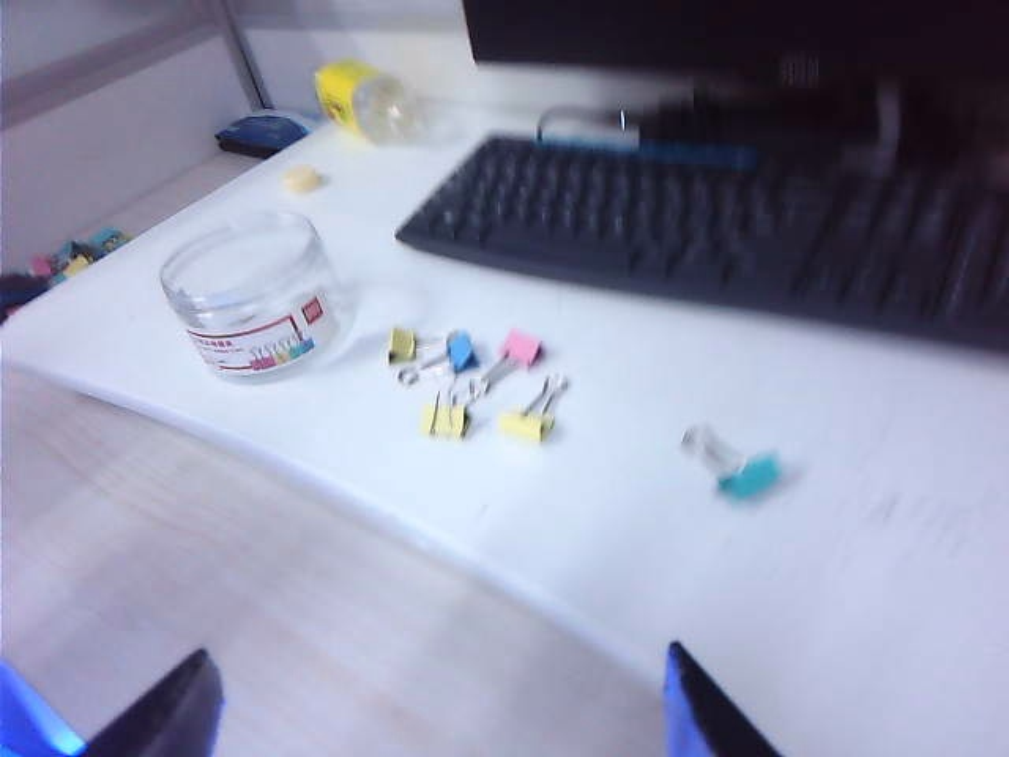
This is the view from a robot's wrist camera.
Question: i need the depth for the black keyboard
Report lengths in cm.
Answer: 38.8 centimetres from the camera.

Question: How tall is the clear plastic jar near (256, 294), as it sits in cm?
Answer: It stands 6.3 centimetres high.

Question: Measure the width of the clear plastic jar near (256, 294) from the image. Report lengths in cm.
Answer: Somewhere near 9.4 centimetres.

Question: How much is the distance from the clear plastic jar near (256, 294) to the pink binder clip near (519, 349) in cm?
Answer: The distance is about 15.8 centimetres.

